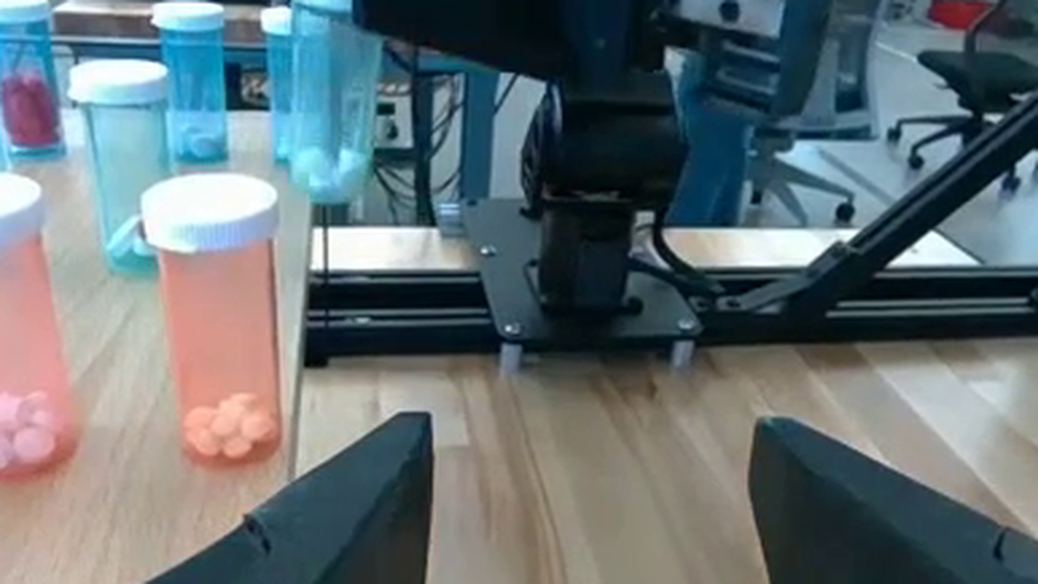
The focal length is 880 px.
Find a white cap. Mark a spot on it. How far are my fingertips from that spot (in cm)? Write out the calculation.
Where the fingertips would meet: at (611, 458), depth ≈ 11.0 cm
White cap: at (211, 213), depth ≈ 16.8 cm
Forward = object depth − fingertip depth = 16.8 − 11.0 = 5.8 cm
Right of the fingertips ≈ -7.2 cm
Down from the fingertips ≈ -3.7 cm
Total distance = √(forward² + right² + down²) = √(5.8² + (-7.2)² + (-3.7)²) = 10.0 cm
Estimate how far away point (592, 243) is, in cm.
51.4
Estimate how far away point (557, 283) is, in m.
0.530
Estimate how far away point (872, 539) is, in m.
0.078
